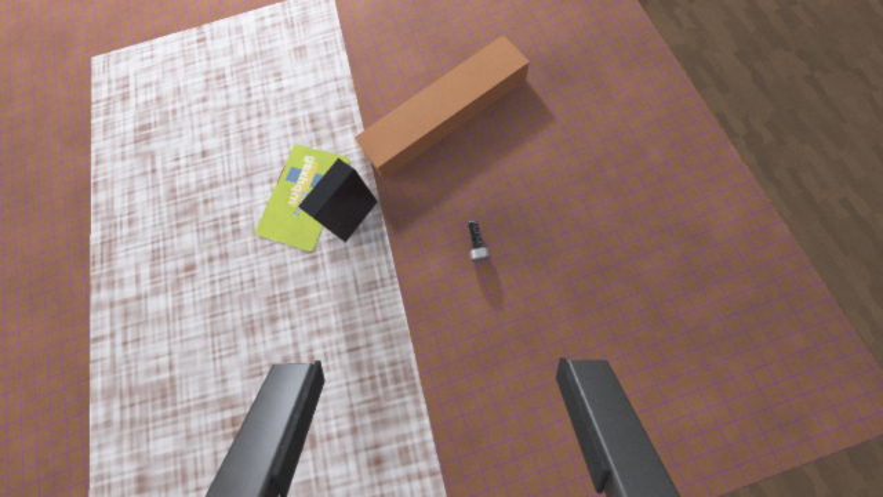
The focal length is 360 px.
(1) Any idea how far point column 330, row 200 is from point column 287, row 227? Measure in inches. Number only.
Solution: 3.2
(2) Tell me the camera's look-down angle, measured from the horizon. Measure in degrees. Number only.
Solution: 75
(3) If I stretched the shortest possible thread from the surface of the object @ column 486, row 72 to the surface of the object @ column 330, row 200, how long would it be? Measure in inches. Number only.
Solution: 0.7
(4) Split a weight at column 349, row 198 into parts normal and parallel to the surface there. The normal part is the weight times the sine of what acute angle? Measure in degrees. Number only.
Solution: 0
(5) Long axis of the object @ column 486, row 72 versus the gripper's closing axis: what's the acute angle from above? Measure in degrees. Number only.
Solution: 35
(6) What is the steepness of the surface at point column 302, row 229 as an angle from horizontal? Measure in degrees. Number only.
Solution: 0
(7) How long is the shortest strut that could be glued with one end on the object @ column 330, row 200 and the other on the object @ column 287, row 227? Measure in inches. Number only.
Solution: 0.4
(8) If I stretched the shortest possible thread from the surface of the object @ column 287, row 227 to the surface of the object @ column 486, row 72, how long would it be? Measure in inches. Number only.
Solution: 0.5
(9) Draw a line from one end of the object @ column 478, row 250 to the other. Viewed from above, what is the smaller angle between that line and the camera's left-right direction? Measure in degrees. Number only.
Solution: 80
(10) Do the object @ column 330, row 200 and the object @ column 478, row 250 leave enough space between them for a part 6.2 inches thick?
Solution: no
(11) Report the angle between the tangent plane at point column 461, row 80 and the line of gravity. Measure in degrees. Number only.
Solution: 90
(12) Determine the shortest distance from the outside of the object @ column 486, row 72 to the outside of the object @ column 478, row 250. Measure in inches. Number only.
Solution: 3.0
